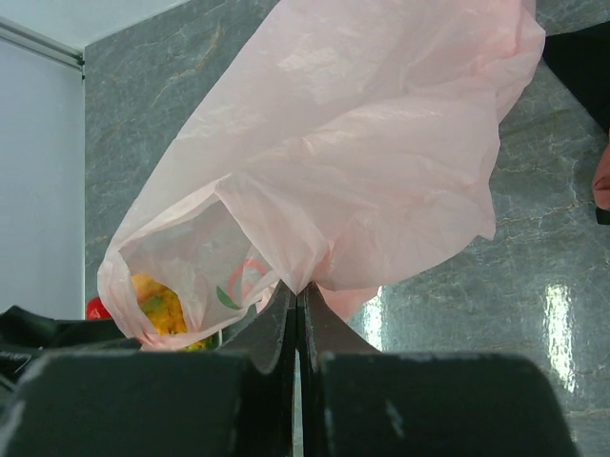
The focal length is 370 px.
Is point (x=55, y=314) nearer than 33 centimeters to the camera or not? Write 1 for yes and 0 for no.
0
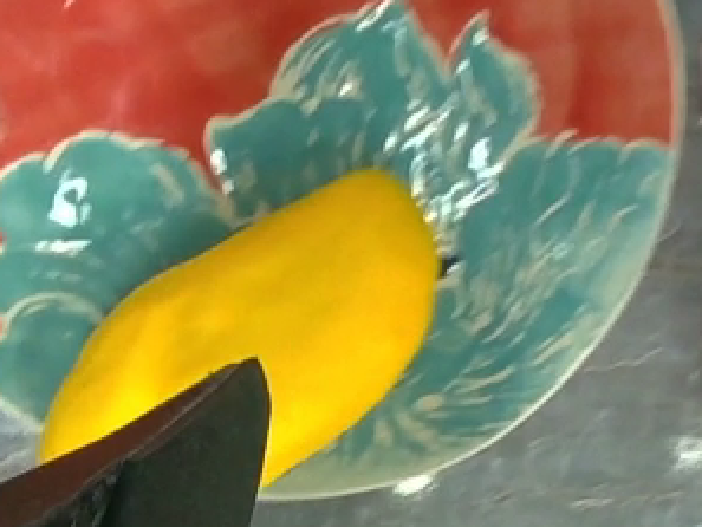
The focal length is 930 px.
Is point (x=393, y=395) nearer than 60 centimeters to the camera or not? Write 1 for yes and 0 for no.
1
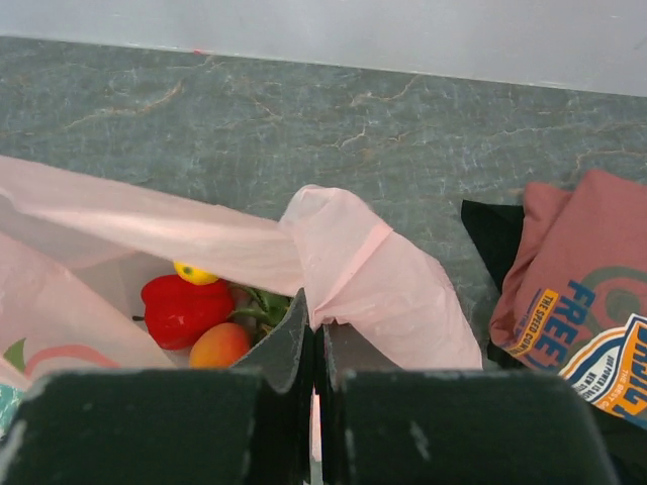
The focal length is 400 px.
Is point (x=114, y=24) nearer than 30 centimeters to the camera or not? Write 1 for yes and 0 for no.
0
